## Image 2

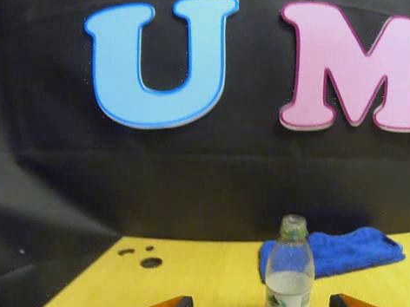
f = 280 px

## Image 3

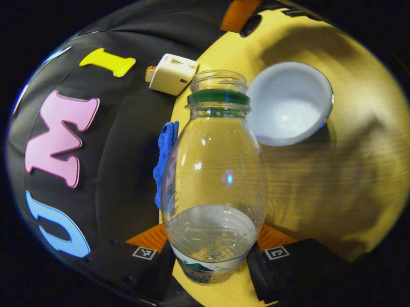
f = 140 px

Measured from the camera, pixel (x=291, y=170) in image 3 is 0.12 m away.
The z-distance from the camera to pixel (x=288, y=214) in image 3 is 0.10 m.
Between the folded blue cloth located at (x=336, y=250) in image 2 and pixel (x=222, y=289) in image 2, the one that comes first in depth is pixel (x=222, y=289) in image 2.
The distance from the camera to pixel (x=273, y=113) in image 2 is 0.55 m.
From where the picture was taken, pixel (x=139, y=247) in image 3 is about 0.06 m away.
